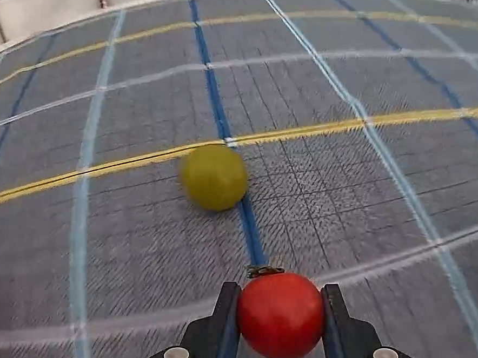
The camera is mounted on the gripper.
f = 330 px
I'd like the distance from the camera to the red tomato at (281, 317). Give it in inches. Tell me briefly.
Roughly 3.9 inches.
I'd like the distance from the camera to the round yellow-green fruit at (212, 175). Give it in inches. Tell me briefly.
Roughly 6.5 inches.
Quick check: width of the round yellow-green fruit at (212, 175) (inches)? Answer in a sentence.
I'd say 1.3 inches.
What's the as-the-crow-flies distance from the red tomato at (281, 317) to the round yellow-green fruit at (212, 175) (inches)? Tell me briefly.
Roughly 3.6 inches.
